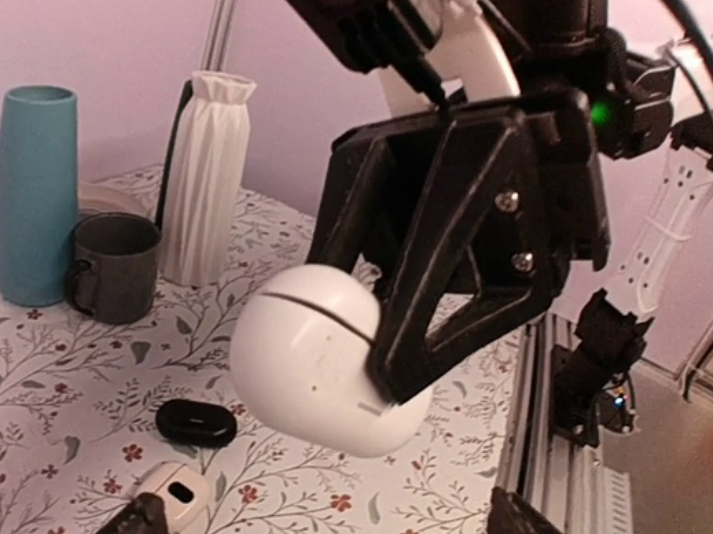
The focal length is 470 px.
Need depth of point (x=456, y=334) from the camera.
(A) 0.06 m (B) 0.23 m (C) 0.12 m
(C)
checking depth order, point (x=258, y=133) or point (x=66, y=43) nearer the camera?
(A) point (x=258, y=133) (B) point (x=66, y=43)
(B)
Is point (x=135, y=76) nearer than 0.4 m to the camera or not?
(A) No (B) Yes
(A)
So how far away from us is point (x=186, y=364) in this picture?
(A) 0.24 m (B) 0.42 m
(B)
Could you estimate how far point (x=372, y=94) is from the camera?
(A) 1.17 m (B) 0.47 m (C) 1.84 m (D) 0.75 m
(D)
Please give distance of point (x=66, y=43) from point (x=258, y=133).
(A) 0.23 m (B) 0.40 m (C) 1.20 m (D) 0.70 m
(B)
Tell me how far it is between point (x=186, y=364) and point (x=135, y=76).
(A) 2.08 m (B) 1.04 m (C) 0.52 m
(C)
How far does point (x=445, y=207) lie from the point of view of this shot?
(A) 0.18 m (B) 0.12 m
(B)
